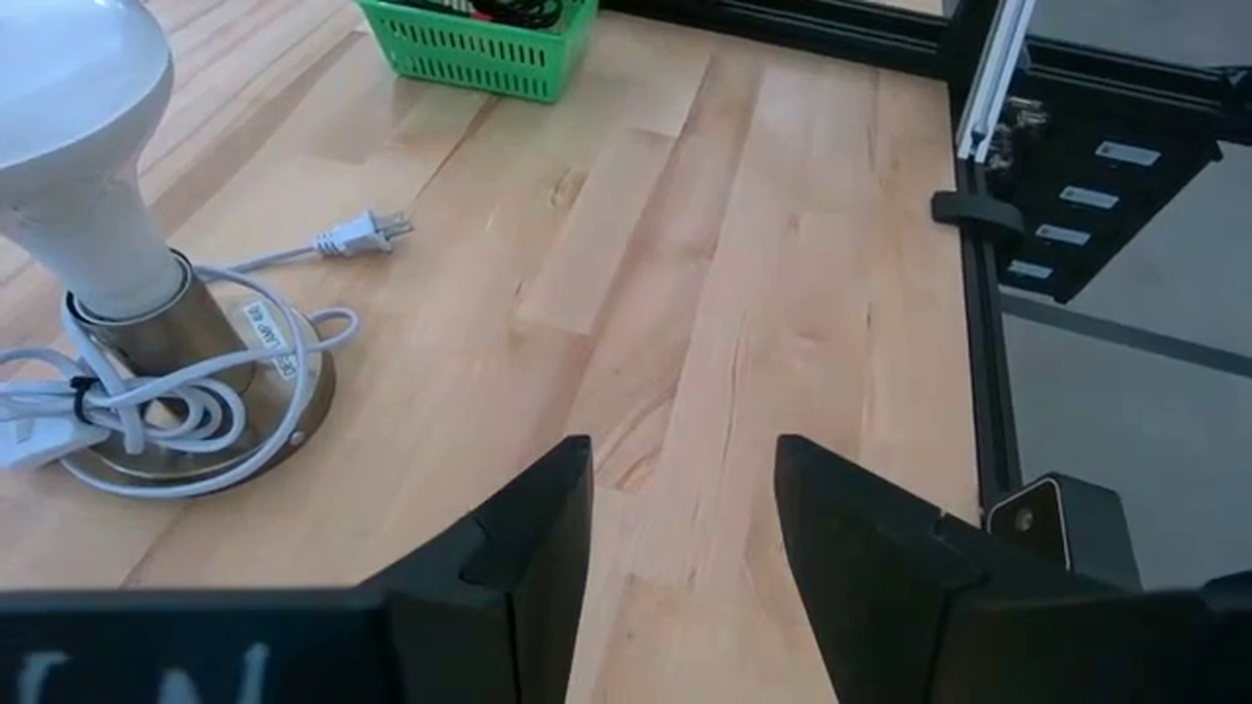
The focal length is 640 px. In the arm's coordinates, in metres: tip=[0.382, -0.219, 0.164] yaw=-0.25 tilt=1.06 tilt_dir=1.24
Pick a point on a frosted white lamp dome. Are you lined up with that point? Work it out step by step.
Frosted white lamp dome: at (85, 49)
Where the gripper would land if lowered vertically: (599, 693)
Error right in the picture ≈ -0.148 m
Error up in the picture ≈ 0.104 m
Picture right, in the arm's axes = (cos(yaw), sin(yaw)) = (cos(-0.25), sin(-0.25)) = (0.969, -0.247)
Picture up, in the arm's axes = (-sin(yaw), cos(yaw)) = (0.247, 0.969)
Move = error right × picture right + error up × picture up = -0.148 × (0.969, -0.247) + 0.104 × (0.247, 0.969) = (-0.118, 0.137) m
Target = tip + move = (0.382, -0.219) + (-0.118, 0.137) = (0.264, -0.082) m
Distance to move = √((-0.118)² + 0.137²) = 0.181 m
Lined up (within 0.02 m)? 0.181 ≥ 0.02, so no
